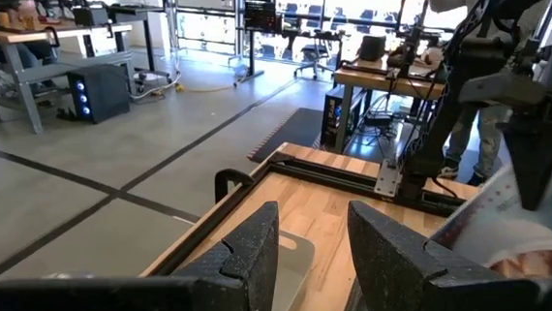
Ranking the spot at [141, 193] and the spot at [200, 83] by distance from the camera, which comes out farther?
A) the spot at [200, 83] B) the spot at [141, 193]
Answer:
A)
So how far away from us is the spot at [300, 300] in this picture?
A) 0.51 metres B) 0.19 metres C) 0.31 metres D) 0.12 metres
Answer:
A)
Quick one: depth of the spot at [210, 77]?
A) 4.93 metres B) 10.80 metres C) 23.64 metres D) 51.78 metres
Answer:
A)
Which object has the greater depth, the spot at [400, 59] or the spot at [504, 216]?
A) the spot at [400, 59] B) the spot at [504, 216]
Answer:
A)
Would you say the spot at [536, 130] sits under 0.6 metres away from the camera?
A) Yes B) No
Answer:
A)
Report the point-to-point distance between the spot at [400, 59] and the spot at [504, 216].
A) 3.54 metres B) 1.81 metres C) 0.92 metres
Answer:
B)
